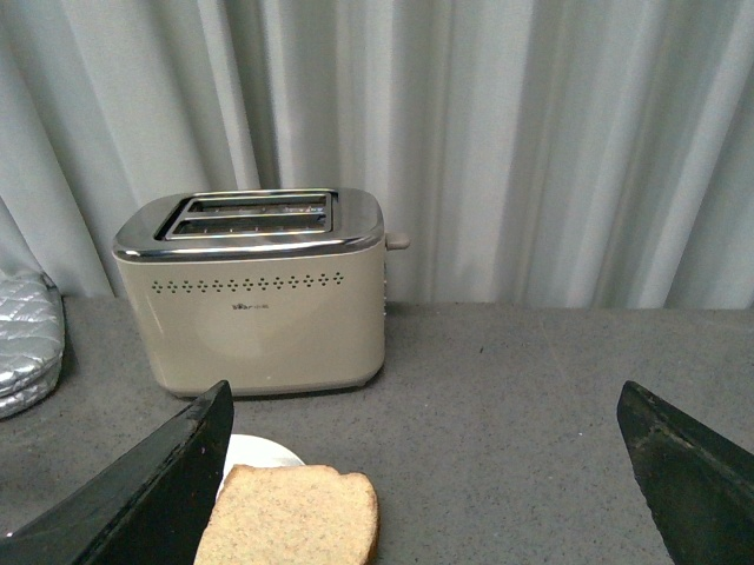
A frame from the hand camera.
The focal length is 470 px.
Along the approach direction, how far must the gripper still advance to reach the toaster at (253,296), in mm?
Estimated 289mm.
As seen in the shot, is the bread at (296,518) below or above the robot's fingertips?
The bread at (296,518) appears below the robot's fingertips in the shot.
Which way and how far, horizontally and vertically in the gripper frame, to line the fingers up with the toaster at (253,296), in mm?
It's 121mm to the left and 150mm down.
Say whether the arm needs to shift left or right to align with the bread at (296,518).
The bread at (296,518)? left.
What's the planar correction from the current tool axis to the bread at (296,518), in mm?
Move 70mm to the left and 258mm down.
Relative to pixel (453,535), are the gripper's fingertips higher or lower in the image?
The gripper's fingertips are higher in the image.
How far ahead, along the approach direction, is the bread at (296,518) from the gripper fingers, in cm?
About 14.2cm.
